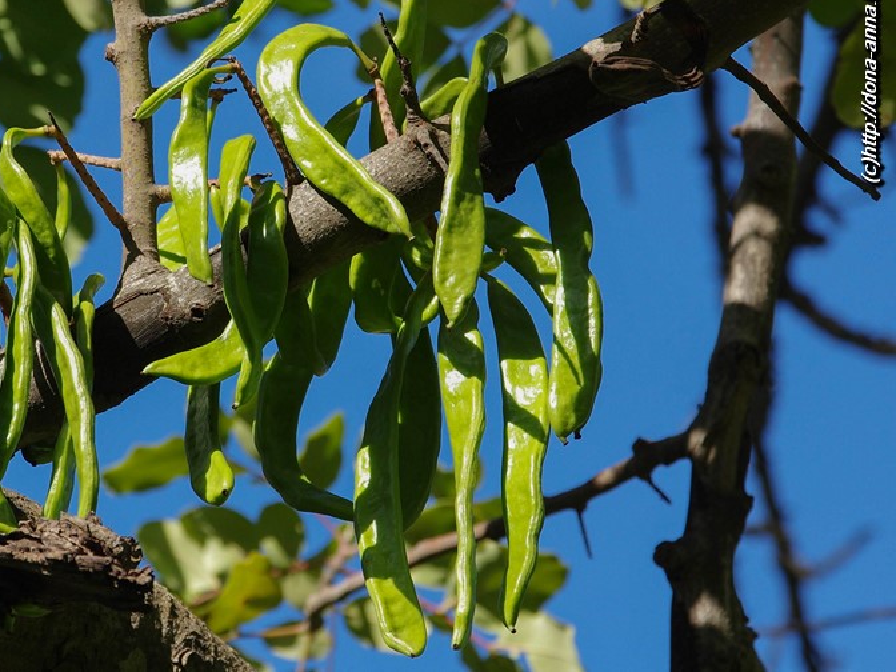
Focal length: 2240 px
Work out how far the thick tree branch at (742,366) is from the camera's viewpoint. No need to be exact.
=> 129cm
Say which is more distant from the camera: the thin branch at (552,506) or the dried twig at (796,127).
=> The thin branch
